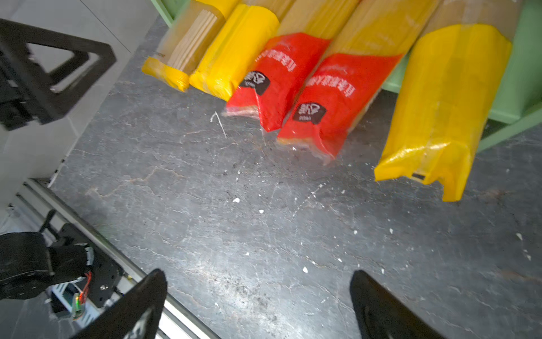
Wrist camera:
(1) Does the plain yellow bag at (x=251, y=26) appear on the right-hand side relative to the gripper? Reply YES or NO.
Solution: NO
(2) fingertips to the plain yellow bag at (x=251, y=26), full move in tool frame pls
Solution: left 0.6 in, up 5.3 in and forward 9.5 in
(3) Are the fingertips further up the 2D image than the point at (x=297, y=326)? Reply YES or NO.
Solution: YES
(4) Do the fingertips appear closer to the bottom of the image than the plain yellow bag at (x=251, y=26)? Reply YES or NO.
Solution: YES
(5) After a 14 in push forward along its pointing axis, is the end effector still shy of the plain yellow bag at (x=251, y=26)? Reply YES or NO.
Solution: NO
